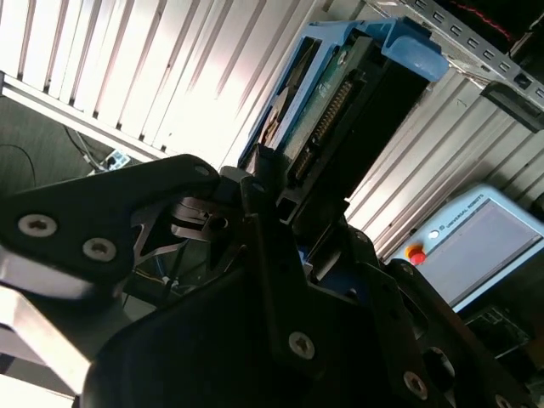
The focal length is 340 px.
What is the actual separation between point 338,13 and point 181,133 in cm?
30.4

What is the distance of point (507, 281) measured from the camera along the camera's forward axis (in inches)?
70.80

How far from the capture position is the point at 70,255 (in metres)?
0.065

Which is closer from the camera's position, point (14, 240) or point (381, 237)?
point (14, 240)

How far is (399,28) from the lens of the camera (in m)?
0.098

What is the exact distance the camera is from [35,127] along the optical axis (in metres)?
1.436

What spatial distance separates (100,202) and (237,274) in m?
0.037

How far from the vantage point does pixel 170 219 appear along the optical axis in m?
0.106

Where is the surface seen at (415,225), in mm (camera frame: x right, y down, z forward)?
(281, 45, 652)

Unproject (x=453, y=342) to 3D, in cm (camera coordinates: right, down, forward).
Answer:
(5.2, 4.0, 9.5)

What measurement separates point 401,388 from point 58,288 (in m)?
0.070

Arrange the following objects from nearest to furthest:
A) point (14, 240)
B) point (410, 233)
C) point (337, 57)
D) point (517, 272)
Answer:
point (14, 240) → point (337, 57) → point (410, 233) → point (517, 272)

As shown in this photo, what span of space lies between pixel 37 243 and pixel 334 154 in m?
0.087

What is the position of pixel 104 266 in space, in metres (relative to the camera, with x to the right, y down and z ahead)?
(-0.033, 0.013, 0.066)

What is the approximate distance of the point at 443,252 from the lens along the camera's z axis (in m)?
0.639

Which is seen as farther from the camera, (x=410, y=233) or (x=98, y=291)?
(x=410, y=233)

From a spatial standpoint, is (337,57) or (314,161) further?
(337,57)

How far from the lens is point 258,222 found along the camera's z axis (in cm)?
9.6

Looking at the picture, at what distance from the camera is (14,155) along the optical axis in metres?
1.507

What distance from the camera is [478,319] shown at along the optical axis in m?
1.852

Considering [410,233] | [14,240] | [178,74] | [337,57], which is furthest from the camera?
[410,233]

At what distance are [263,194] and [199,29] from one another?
453mm

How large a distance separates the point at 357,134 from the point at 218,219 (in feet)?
0.178
